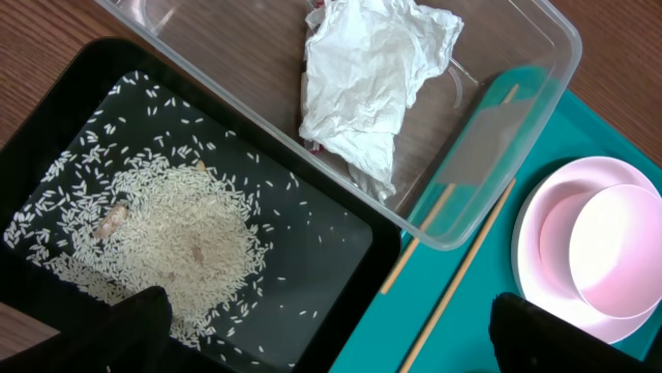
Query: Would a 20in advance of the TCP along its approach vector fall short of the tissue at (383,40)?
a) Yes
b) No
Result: b
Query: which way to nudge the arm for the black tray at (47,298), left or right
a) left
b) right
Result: a
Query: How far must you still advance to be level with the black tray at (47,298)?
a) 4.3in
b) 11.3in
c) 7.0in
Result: a
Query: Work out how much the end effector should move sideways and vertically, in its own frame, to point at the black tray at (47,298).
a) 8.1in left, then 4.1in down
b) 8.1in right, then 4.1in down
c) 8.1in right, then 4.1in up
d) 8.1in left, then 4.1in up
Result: a
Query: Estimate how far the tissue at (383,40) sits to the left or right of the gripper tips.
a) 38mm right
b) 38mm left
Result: a
